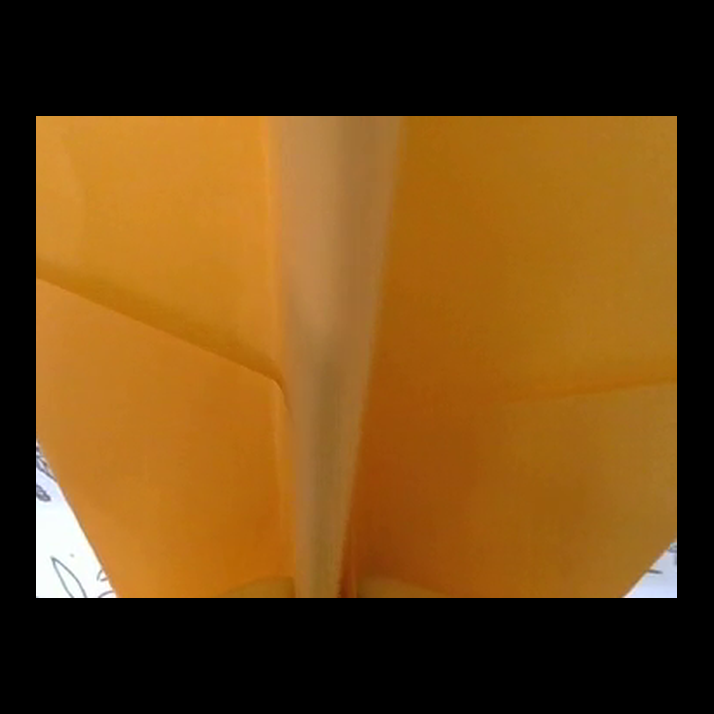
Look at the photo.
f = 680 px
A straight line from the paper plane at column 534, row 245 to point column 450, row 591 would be 4.7 centimeters long.
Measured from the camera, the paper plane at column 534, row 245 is 8.5 centimeters away.
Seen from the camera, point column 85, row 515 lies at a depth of 9.2 centimeters.
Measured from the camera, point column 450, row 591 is 9.3 centimeters away.
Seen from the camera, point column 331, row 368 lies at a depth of 8.8 centimeters.
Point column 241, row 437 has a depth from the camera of 8.8 centimeters.
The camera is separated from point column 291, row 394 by 8.8 centimeters.
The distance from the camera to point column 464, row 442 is 8.9 centimeters.
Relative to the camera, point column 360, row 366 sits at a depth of 8.9 centimeters.
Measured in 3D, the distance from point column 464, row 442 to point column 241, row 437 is 2.9 centimeters.
